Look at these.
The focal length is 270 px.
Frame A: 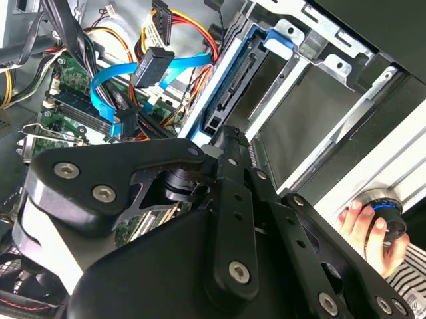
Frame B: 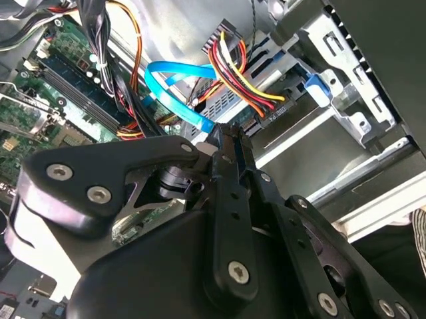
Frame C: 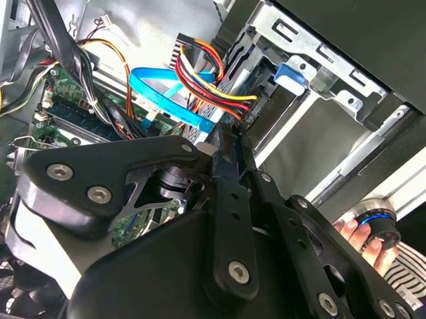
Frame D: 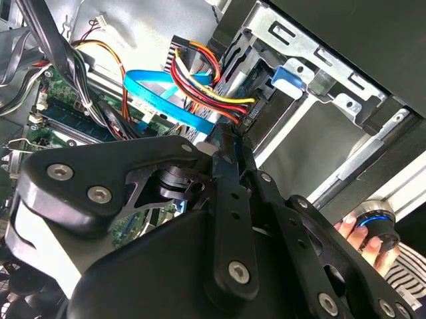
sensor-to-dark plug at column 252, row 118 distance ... 5.8 inches.
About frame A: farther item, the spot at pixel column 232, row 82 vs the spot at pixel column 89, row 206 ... The spot at pixel column 232, row 82.
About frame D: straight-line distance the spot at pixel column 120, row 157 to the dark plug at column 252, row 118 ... 3.3 inches.
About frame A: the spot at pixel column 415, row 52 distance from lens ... 5.2 inches.
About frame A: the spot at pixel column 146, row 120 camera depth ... 10.2 inches.
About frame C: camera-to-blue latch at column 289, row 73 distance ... 5.5 inches.
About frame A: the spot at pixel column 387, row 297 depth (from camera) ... 3.2 inches.
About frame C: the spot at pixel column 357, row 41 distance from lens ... 4.5 inches.
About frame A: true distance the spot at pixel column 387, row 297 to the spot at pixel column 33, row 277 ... 14.6 inches.
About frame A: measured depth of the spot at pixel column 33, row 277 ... 12.4 inches.
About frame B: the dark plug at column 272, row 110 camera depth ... 6.0 inches.
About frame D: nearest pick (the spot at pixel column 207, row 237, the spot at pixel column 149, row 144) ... The spot at pixel column 207, row 237.
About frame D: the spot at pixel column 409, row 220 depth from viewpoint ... 25.1 inches.
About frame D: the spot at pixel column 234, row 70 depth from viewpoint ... 7.0 inches.
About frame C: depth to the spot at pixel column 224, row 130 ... 5.8 inches.
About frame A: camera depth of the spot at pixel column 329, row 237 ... 4.0 inches.
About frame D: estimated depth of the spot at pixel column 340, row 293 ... 3.6 inches.
